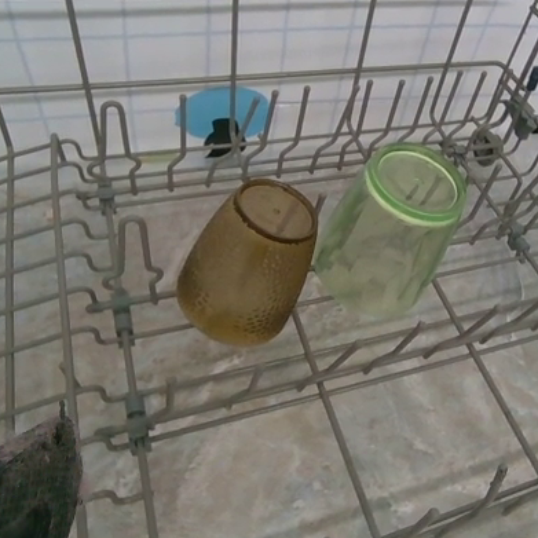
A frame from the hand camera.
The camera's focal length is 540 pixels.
The dish rack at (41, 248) is located 389 millimeters from the end effector's fingertips.
Taken left-right from the claw, the amber-brown cup is located 47 millimeters left.
The approach depth from the fingertips to the amber-brown cup is about 181 millimeters.
